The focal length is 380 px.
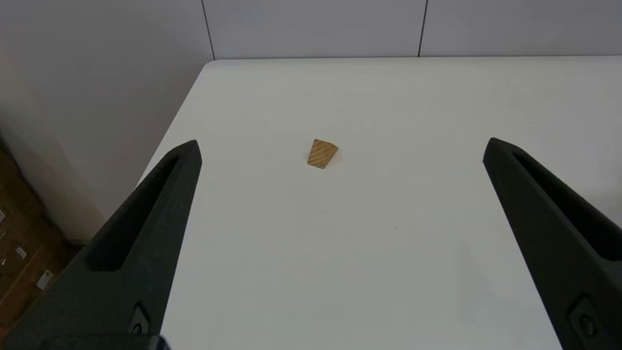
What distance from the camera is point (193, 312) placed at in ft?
1.14

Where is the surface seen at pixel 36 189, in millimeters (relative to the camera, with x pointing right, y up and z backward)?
(-791, -41, -1100)

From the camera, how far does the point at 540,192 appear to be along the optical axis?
0.09 metres

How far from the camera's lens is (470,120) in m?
0.56

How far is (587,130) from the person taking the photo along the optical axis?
20.92 inches

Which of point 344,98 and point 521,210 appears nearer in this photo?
point 521,210

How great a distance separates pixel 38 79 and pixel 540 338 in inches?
37.59

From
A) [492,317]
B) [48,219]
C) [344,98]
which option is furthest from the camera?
[48,219]

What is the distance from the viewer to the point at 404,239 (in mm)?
399

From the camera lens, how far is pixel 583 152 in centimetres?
49.6

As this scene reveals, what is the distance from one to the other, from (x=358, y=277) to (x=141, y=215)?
12.01 inches

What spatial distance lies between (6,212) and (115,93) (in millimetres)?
520

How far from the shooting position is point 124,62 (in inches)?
29.71

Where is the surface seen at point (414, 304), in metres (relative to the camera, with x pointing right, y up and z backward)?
(0.095, -0.118, -0.344)

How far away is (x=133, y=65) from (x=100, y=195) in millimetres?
436

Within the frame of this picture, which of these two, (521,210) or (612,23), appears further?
(612,23)

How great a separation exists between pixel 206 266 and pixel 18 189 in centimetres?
95.9

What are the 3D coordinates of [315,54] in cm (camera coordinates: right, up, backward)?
(0.8, 23.5, -72.7)

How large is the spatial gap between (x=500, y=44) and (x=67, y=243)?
1385 mm

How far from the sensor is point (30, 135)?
0.96 metres

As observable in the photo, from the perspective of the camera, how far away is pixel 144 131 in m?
0.87

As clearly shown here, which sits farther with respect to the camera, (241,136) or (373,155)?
(241,136)

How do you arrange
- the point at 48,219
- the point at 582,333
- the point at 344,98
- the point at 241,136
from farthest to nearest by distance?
1. the point at 48,219
2. the point at 344,98
3. the point at 241,136
4. the point at 582,333
